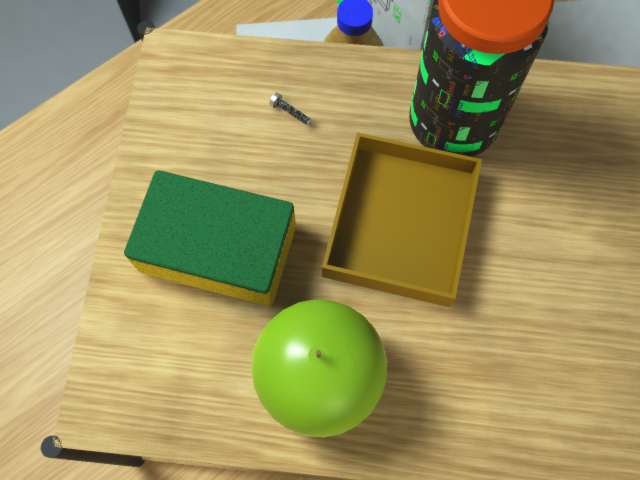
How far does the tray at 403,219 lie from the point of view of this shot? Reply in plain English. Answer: The range from the camera to the tray at 403,219 is 0.478 metres.
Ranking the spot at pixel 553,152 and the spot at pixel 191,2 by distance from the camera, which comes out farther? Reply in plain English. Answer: Comparing the spot at pixel 553,152 with the spot at pixel 191,2, the object at greater depth is the spot at pixel 191,2.
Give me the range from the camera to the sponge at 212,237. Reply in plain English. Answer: Relative to the camera, the sponge at 212,237 sits at a depth of 0.437 metres.
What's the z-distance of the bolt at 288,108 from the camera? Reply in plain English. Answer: In this image, the depth of the bolt at 288,108 is roughly 0.503 metres.
